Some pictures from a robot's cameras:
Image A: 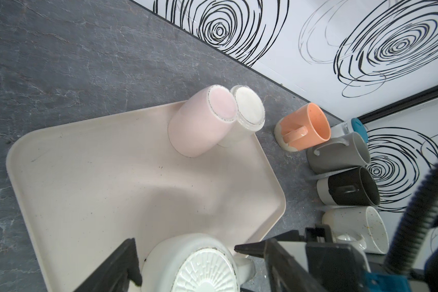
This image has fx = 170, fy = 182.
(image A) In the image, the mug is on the right.
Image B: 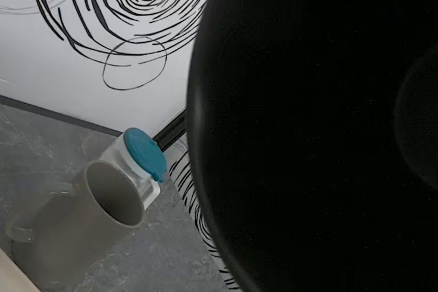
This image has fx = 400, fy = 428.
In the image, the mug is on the left.
